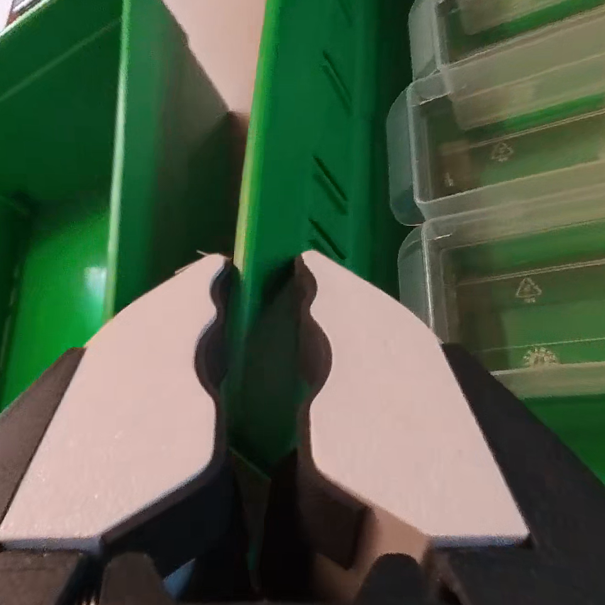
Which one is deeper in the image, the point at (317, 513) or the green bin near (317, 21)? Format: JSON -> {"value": "green bin near (317, 21)"}
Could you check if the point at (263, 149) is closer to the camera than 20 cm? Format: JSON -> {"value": true}
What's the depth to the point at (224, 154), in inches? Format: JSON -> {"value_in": 11.0}
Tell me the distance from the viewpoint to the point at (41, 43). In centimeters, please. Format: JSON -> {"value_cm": 26.2}
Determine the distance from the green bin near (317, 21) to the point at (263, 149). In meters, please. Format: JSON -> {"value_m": 0.075}
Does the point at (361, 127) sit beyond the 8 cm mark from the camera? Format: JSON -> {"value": true}
